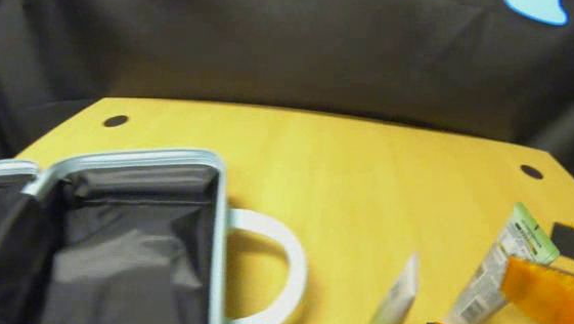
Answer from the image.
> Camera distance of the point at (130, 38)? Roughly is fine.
Around 62 cm.
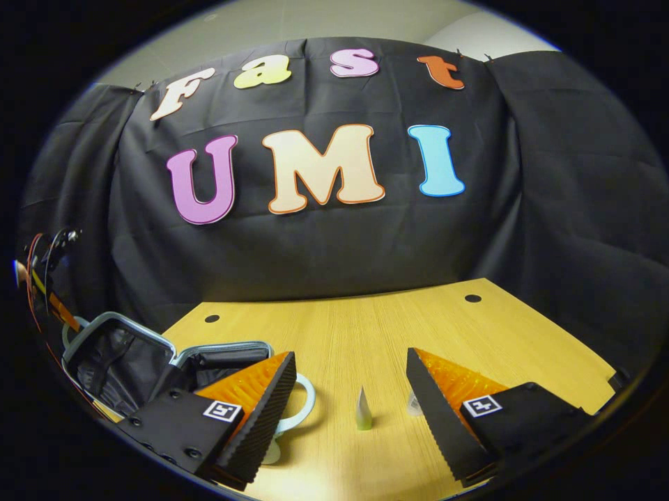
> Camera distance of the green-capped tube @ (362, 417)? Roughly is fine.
Around 21 cm.
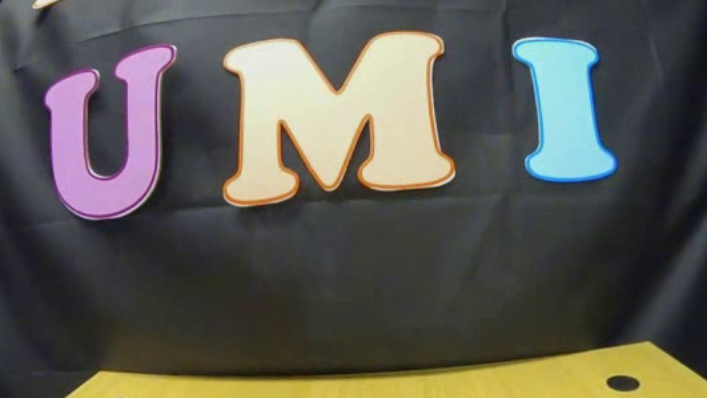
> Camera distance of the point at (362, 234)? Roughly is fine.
Around 67 cm.
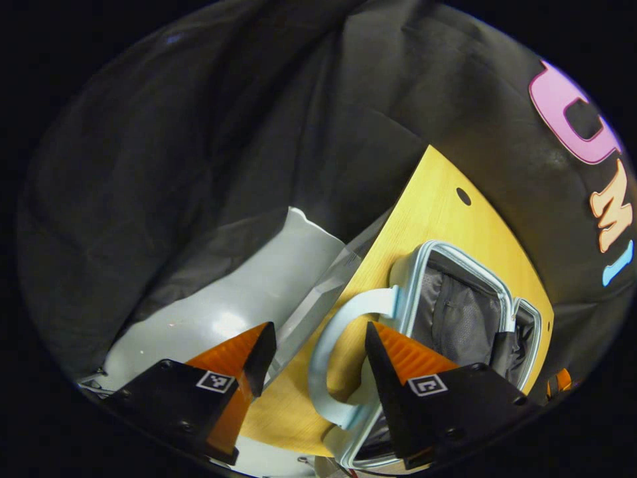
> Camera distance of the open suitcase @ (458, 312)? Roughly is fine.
Around 20 cm.
